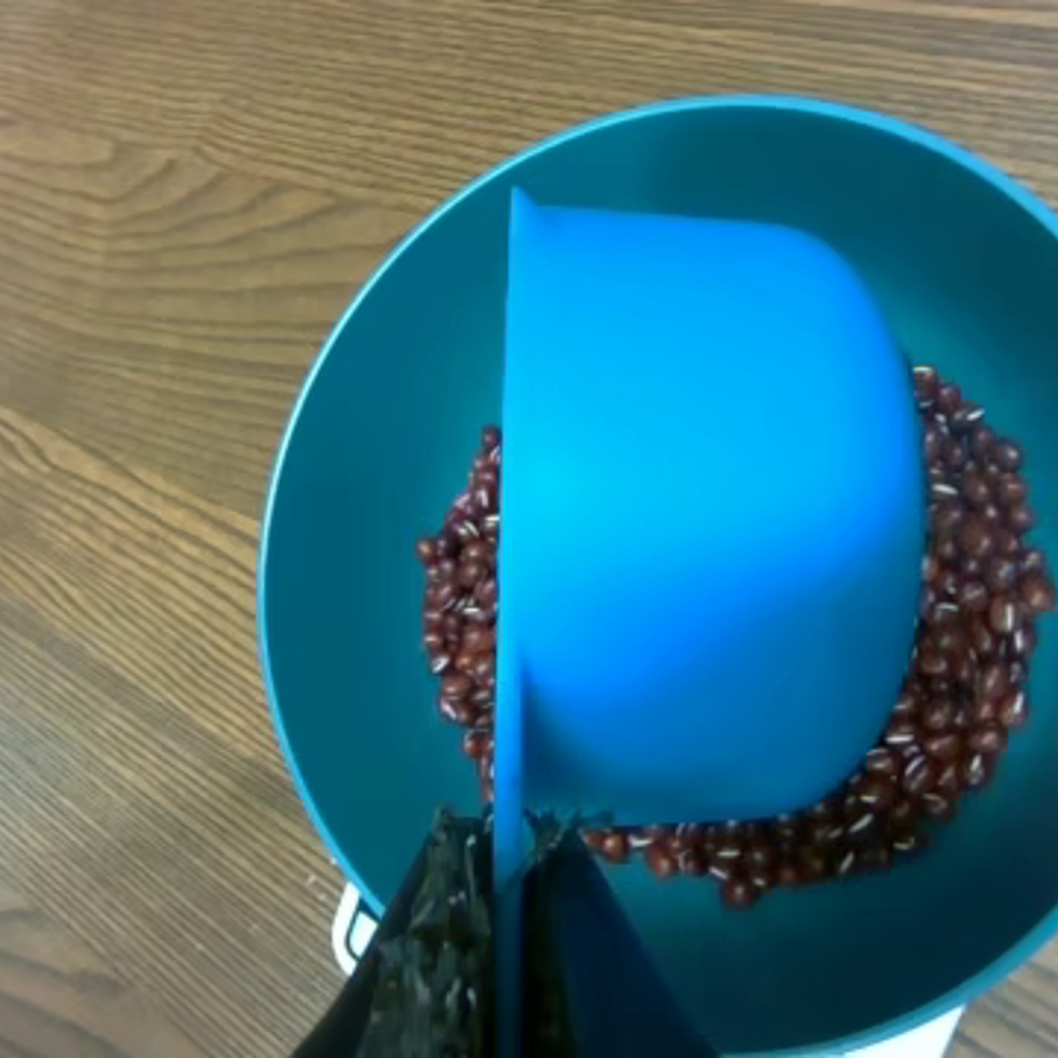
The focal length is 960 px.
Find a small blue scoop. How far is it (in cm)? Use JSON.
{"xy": [709, 495], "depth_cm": 9.6}
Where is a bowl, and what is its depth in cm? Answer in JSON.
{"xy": [809, 974], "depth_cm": 16.5}
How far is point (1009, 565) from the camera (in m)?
0.186
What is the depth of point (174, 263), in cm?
37.6
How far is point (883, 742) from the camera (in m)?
0.188
